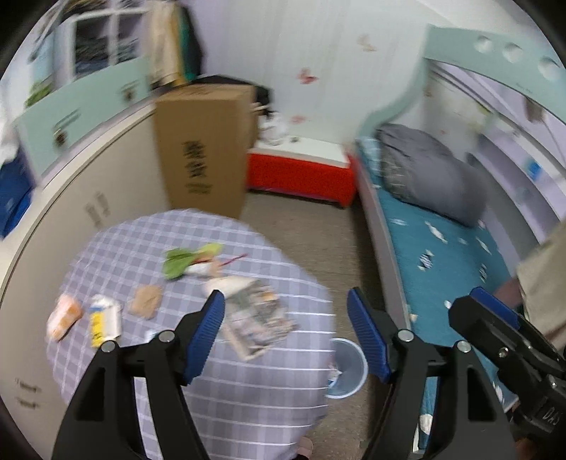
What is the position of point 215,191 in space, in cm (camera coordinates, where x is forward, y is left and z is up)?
(116.2, 39.2, 25.1)

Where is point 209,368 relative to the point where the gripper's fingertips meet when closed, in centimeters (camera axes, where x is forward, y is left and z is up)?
(15.1, 11.8, -17.1)

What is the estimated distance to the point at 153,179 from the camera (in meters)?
1.003

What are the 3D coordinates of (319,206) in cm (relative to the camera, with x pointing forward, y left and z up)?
(165.9, -26.4, 23.6)

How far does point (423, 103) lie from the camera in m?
1.207

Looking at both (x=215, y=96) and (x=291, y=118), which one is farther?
(x=291, y=118)

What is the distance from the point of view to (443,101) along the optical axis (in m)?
1.134

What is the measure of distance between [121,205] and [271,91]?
1237 millimetres

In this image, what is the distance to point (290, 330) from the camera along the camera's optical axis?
0.340m

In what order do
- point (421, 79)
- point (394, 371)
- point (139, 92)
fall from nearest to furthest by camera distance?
point (394, 371) → point (139, 92) → point (421, 79)

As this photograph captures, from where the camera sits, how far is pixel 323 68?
1.158 m

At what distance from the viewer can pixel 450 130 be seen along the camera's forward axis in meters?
1.298

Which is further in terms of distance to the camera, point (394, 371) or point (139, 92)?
point (139, 92)

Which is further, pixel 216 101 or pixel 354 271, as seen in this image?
pixel 354 271

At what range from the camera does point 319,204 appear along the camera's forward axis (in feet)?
5.466

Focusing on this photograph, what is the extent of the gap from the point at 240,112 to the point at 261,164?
0.551 m

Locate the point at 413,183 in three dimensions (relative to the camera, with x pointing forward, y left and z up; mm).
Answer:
(1053, -723, 299)

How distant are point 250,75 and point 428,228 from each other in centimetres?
154.0

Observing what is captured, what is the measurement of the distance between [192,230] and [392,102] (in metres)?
1.648

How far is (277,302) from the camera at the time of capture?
0.359 metres

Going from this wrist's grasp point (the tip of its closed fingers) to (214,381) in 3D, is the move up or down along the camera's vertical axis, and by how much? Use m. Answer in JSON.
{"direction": "down", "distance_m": 0.189}

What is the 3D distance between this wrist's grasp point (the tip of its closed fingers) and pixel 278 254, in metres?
0.315

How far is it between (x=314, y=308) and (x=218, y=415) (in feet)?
0.827

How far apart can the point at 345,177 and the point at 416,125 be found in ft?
2.671

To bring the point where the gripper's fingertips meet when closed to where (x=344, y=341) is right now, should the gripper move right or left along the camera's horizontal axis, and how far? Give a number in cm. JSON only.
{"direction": "right", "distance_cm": 23.1}

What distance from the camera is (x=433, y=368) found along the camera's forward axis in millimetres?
59

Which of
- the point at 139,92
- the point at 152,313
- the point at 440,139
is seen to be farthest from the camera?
the point at 440,139
